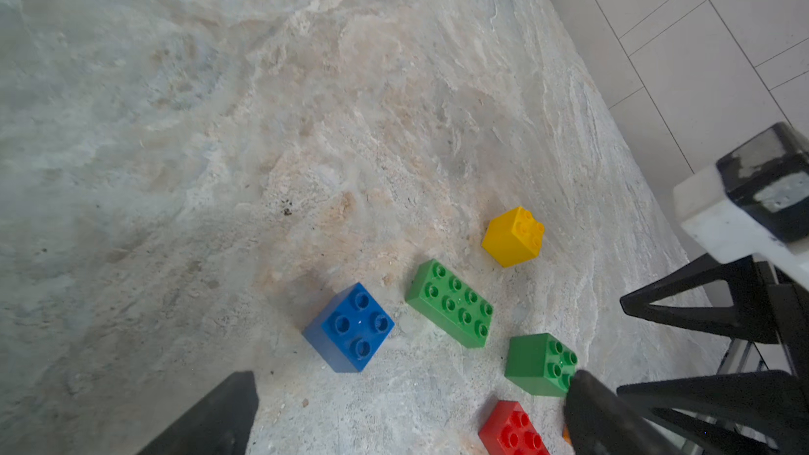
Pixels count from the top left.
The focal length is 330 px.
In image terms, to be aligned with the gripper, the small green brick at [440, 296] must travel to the left.
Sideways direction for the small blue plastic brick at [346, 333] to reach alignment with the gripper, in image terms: right.
